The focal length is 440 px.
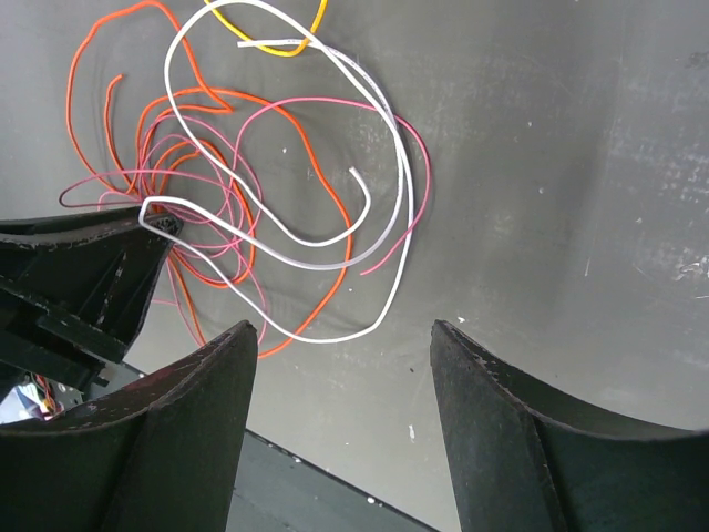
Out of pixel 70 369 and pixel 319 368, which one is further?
pixel 319 368

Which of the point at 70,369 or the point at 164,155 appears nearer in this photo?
the point at 70,369

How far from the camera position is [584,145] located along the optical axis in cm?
14.5

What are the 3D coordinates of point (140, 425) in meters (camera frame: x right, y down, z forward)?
(-0.033, 0.024, 0.066)

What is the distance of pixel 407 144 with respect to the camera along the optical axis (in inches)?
6.87

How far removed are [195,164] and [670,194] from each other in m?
0.21

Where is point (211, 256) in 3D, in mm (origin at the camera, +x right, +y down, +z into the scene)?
(-84, -8, 255)

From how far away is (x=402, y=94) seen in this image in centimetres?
16.8

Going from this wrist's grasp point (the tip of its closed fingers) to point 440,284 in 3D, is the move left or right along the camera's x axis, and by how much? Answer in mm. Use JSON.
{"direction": "right", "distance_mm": 41}

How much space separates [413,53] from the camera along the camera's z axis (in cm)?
16.1

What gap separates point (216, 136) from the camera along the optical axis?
221 millimetres

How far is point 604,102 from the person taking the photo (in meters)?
0.14

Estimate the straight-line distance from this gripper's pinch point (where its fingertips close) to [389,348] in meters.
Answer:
0.07

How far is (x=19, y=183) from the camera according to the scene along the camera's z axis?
1.095ft

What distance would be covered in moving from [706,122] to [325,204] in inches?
5.55

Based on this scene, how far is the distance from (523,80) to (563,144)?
26 millimetres

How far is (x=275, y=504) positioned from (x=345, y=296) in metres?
0.18

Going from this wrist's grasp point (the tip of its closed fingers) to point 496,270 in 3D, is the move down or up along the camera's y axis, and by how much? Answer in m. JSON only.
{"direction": "up", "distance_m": 0.020}

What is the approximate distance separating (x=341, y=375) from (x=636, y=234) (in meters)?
0.15

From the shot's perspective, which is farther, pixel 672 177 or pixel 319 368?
pixel 319 368

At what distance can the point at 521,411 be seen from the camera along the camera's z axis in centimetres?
7.5

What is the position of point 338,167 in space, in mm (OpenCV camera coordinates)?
(-7, -45, 193)

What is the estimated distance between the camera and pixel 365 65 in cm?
17.2

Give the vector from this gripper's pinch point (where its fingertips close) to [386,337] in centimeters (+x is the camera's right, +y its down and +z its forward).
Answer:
(1.9, 1.3, 6.3)

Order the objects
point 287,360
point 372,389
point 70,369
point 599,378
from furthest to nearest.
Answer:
point 287,360
point 372,389
point 70,369
point 599,378

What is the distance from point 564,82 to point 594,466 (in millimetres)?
130

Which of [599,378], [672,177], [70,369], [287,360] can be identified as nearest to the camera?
[672,177]
